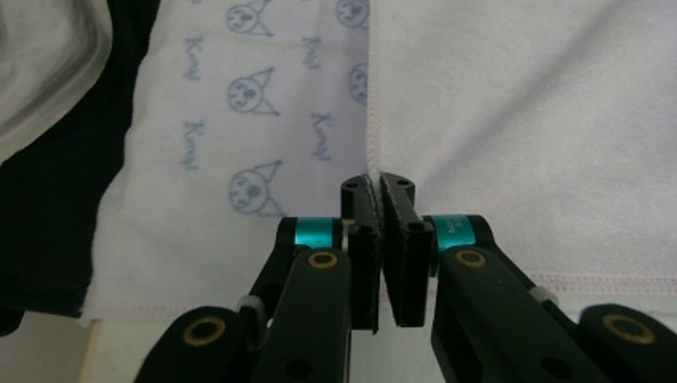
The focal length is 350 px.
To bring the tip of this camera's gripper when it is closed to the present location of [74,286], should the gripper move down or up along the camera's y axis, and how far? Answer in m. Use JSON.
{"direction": "down", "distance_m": 0.070}

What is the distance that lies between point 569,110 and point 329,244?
0.167 meters

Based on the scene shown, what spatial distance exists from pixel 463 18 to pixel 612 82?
88 millimetres

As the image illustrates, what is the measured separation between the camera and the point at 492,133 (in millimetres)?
177

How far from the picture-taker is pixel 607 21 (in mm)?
201

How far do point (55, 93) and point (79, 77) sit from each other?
2.7 centimetres

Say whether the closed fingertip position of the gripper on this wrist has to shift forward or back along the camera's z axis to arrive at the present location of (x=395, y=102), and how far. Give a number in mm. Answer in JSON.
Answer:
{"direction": "forward", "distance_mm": 72}

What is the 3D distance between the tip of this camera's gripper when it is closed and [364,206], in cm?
1.7

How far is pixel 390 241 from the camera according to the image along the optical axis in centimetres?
9.4

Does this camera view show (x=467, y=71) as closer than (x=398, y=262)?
No

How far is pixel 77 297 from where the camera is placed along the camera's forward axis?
0.924 feet

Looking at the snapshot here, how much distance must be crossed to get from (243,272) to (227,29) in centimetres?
14.0

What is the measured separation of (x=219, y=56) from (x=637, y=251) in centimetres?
23.7

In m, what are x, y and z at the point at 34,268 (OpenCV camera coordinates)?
(-0.242, 0.062, 0.274)

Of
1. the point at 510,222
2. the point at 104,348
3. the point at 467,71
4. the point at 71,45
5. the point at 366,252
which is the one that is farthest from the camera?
the point at 71,45

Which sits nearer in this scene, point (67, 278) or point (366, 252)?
point (366, 252)

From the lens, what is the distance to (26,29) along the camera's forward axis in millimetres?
294

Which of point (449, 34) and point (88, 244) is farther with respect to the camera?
point (88, 244)

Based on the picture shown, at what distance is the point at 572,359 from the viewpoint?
48 mm

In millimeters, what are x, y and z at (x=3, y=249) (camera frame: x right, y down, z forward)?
(-265, 47, 274)

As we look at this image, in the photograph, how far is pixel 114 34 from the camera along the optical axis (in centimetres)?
35.2

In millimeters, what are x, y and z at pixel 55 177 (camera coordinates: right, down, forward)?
(-226, -10, 275)

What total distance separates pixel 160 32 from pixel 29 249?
20.8cm

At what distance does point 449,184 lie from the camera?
6.68 inches

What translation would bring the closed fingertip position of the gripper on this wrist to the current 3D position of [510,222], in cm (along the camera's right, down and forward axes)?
(7.5, 0.9, 5.6)

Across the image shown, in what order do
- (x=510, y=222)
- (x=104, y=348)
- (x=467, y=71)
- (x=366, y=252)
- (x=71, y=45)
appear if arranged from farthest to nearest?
(x=71, y=45) → (x=467, y=71) → (x=510, y=222) → (x=104, y=348) → (x=366, y=252)

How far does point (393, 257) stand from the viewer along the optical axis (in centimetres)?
9.1
